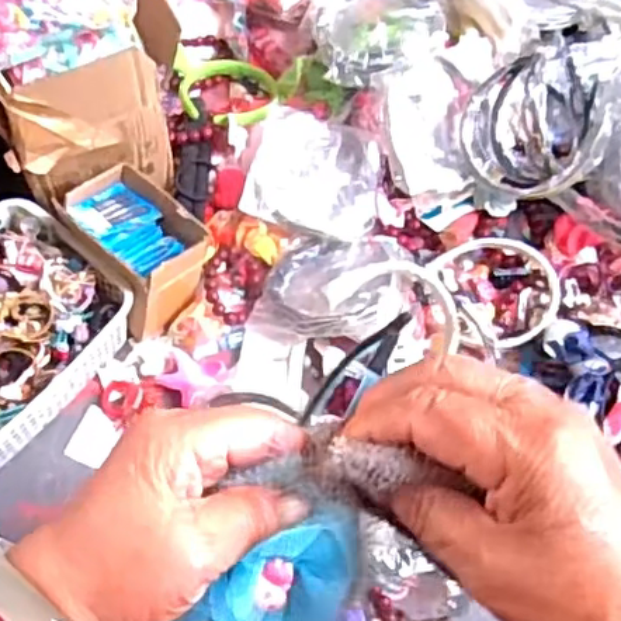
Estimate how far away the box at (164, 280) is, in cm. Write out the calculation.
Edges: (80, 184), (168, 327)
Actual span ~ 17.7 cm
Span in pixels = sqrt((168 - 80)**2 + (327 - 184)**2) = 168 px
Focal length ~ 800 px
Distance = focal length * actual span / span in pixels = 800 * 17.7 / 168 = 84.3 cm
